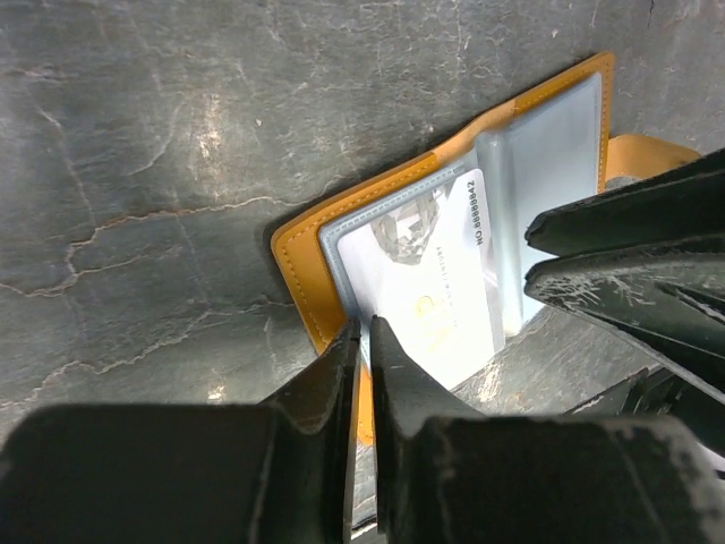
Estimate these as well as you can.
The image puts the surface at column 466, row 23 at a depth of 135 mm.
Seen from the camera, the surface at column 671, row 193 lies at a depth of 130 mm.
In camera coordinates, the surface at column 101, row 51 has a depth of 87 mm.
